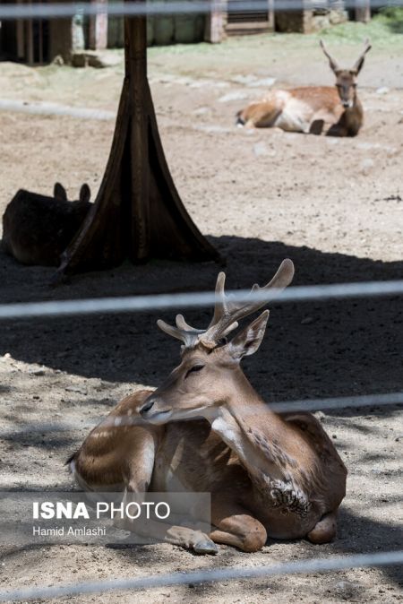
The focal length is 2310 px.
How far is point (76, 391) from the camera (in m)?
10.02
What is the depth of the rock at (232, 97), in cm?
2455.5
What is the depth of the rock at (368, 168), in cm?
1965.6
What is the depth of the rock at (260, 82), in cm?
2582.8
